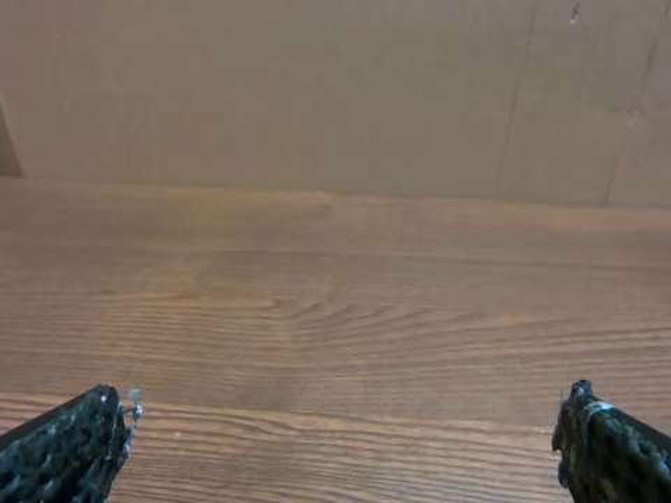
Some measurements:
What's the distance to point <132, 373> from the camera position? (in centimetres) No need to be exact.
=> Maybe 33 centimetres.
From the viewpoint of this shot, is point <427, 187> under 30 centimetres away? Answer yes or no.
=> no
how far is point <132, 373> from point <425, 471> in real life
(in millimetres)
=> About 215 millimetres apart.
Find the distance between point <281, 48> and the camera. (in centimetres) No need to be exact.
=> Point <281, 48> sits about 55 centimetres away.
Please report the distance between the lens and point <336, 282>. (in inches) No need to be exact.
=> Roughly 17 inches.
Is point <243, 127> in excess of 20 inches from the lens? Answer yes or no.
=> yes
